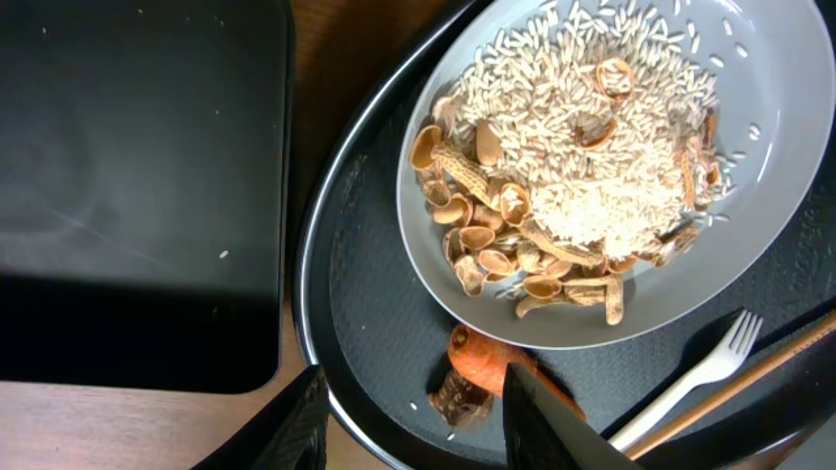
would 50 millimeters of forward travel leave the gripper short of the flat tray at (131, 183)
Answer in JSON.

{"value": true}

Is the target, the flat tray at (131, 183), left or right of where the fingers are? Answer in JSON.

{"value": "left"}

